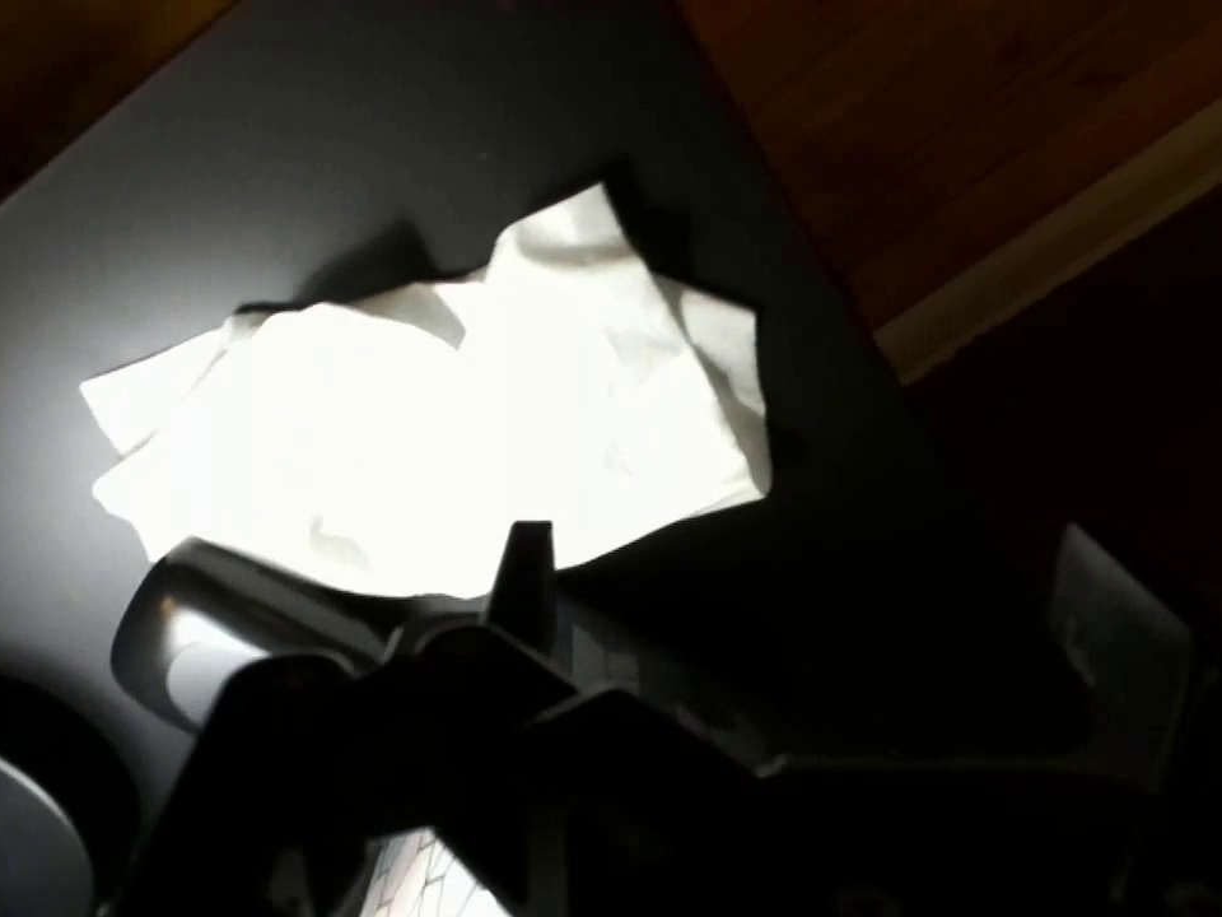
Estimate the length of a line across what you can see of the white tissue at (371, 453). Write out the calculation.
Actual size ≈ 20.8 cm
Endpoints: (140, 537), (751, 315)
Apparent size = sqrt((751 - 140)^2 + (537 - 315)^2) = 650 px
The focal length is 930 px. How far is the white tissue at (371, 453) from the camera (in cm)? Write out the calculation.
Distance from the camera = focal length * actual size / apparent size = 930 * 20.8 / 650 = 29.8 cm
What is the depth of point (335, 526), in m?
0.298
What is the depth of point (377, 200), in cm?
26.7
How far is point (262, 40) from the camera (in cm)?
25.0
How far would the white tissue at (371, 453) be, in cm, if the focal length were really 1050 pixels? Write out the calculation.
Distance from the camera = focal length * actual size / apparent size = 1050 * 20.8 / 650 = 33.6 cm
